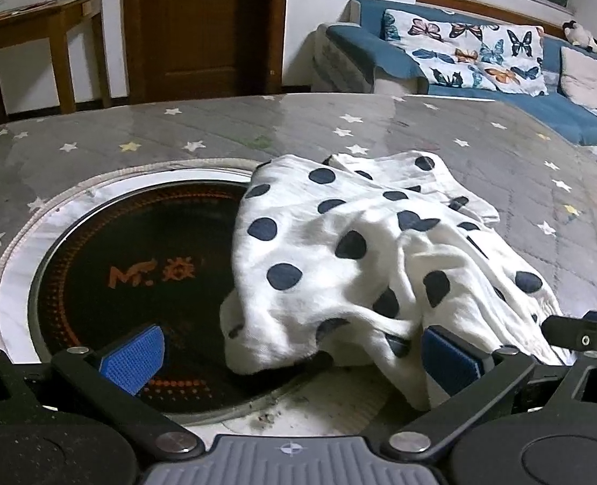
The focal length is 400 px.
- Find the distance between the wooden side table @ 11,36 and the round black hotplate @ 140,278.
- 137.4 cm
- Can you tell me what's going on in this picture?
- A gripper with blue pads is in front of a crumpled white cloth with dark spots, lying partly over a round black panel on a grey star-patterned surface, with a blue sofa and a door behind.
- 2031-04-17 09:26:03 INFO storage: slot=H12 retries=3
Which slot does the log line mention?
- Slot H12
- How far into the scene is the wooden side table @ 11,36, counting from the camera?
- 99.3 cm
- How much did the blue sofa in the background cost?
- The photo can't show what the sofa cost.
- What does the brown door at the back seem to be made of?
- It looks like wood.
